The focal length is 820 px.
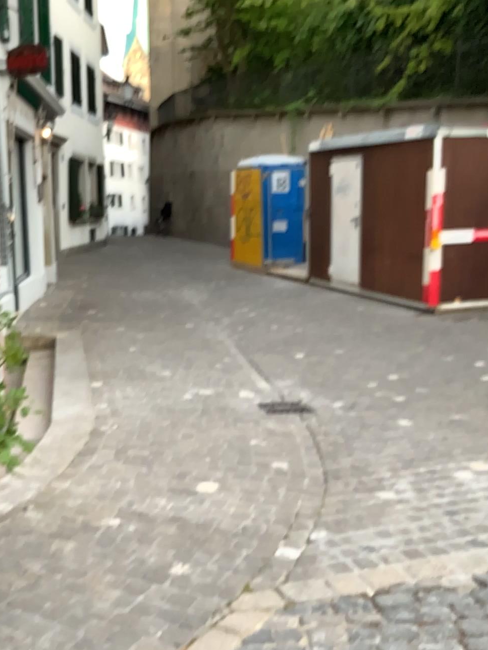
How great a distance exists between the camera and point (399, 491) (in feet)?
14.5

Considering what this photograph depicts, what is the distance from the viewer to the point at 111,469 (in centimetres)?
463

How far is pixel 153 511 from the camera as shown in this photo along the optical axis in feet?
13.3

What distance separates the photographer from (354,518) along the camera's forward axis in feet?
13.3

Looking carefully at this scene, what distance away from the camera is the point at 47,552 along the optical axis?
3.53 meters

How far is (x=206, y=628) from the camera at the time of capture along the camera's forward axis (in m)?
2.96

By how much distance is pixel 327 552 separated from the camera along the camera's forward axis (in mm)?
3652

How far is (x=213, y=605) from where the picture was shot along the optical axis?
3.13 m

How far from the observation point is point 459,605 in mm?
3162
